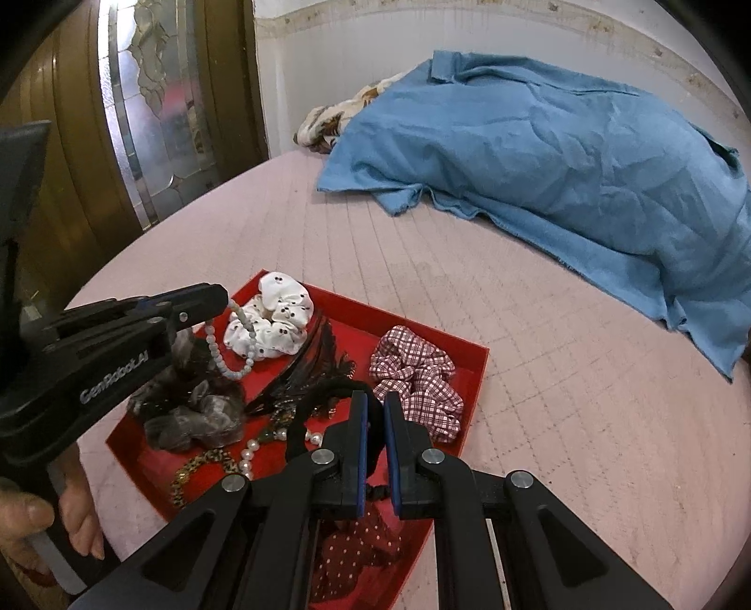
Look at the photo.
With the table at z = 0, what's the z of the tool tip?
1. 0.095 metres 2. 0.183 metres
1. 0.095 metres
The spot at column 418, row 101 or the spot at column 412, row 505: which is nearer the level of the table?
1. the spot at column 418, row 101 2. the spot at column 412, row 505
2. the spot at column 412, row 505
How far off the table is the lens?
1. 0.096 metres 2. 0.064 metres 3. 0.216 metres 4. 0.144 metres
3. 0.216 metres
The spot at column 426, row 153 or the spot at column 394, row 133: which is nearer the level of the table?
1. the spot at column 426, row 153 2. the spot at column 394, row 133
1. the spot at column 426, row 153
